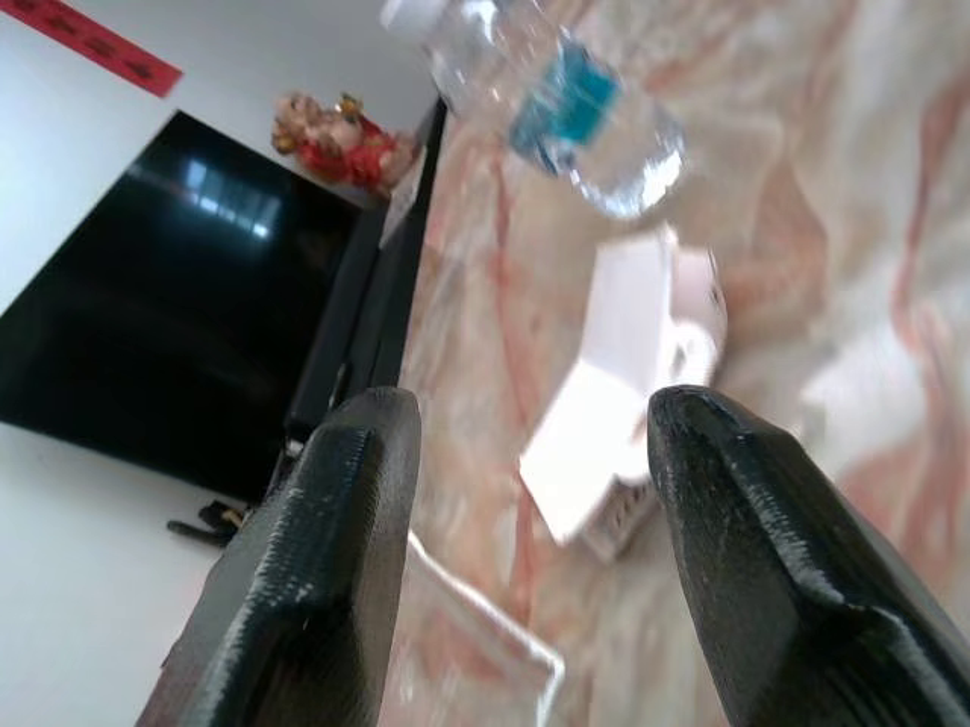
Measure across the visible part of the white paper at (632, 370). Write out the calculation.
True span ≈ 10.0 cm
Opposite edges: (569, 542), (678, 248)
Span in pixels = √((678 - 569)² + (542 - 248)²) = 314 px
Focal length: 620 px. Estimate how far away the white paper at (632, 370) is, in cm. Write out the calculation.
Depth = focal length · true span / span in pixels = 620 · 10.0 / 314 = 19.7 cm
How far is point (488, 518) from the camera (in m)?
0.30
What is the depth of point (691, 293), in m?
0.19
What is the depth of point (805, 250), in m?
0.20
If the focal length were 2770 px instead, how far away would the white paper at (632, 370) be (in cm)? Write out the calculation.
Depth = focal length · true span / span in pixels = 2770 · 10.0 / 314 = 88.2 cm
